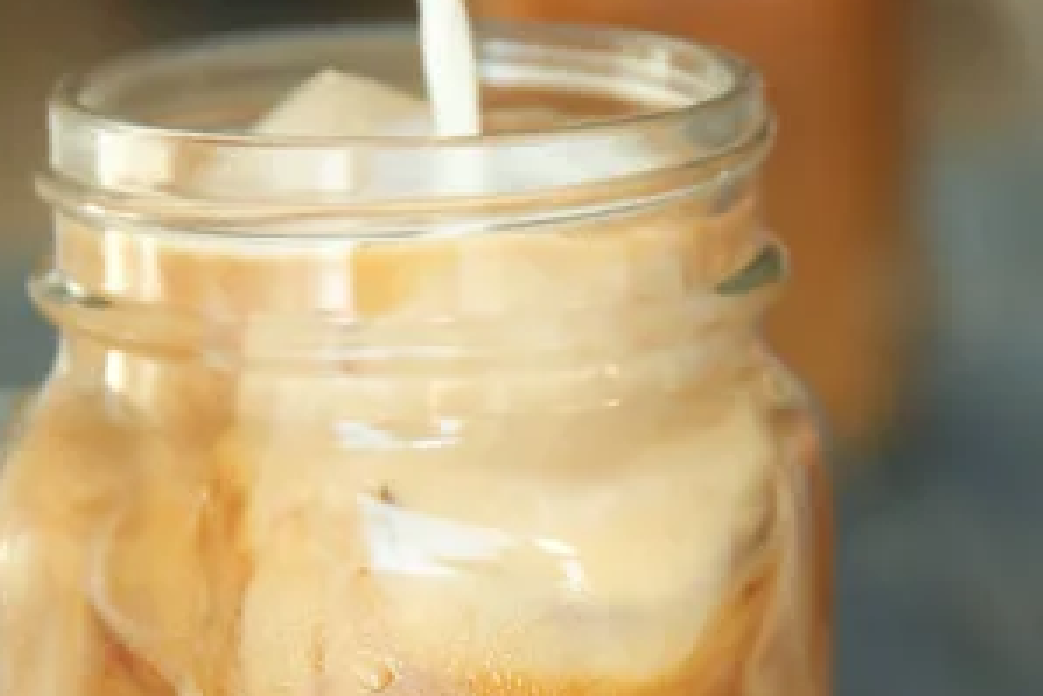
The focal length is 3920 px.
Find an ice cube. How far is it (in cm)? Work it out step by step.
Position in the image: (344, 110)
Endpoints: (267, 110), (428, 113)
Apparent size = sqrt((428 - 267)**2 + (113 - 110)**2) = 161 px
Real size ~ 1.6 cm
Distance = focal length * real size / apparent size = 3920 * 1.6 / 161 = 39.0 cm
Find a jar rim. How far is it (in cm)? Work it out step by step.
Position in the image: (400, 180)
Endpoints: (50, 152), (764, 117)
Apparent size = sqrt((764 - 50)**2 + (152 - 117)**2) = 715 px
Real size ~ 7.0 cm
Distance = focal length * real size / apparent size = 3920 * 7.0 / 715 = 38.4 cm
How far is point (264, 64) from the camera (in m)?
0.43
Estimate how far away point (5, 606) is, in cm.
40.5
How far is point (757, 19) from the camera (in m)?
0.68
